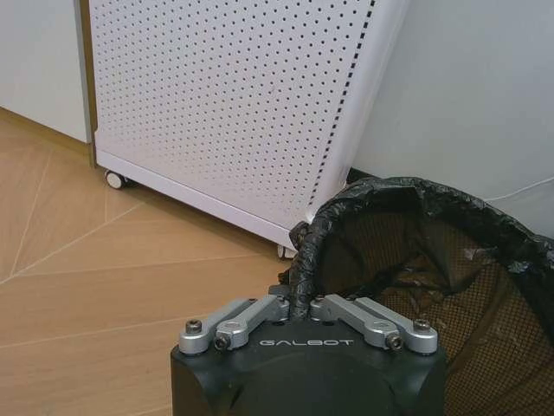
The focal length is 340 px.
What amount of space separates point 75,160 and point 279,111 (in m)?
0.66

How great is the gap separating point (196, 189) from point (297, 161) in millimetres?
248

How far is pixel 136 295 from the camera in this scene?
0.60 meters

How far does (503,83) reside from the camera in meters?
0.87

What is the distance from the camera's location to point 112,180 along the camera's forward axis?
0.85m

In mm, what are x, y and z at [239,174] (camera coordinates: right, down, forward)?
(-78, -77, 680)

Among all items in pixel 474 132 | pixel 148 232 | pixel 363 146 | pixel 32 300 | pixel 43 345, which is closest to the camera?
pixel 43 345

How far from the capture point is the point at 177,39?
0.60 m

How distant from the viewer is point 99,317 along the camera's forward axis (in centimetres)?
55.3

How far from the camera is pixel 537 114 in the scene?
2.853 ft

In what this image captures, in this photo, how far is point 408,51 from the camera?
36.32 inches

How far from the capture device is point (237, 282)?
26.95 inches

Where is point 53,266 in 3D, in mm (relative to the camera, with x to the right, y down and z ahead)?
(-412, 97, 620)

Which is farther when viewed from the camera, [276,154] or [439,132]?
[439,132]

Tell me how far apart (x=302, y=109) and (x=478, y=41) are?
60.1 cm

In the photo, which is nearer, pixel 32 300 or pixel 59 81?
pixel 32 300

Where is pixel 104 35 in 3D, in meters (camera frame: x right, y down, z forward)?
(-0.337, -0.345, 0.654)

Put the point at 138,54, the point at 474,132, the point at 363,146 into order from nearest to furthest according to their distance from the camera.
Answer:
the point at 138,54 → the point at 474,132 → the point at 363,146

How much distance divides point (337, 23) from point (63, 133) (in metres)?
0.81

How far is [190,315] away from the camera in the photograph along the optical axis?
59.5 cm

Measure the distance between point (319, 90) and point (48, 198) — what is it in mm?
663

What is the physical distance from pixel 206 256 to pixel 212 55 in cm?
39.5

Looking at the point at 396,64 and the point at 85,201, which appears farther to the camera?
the point at 396,64
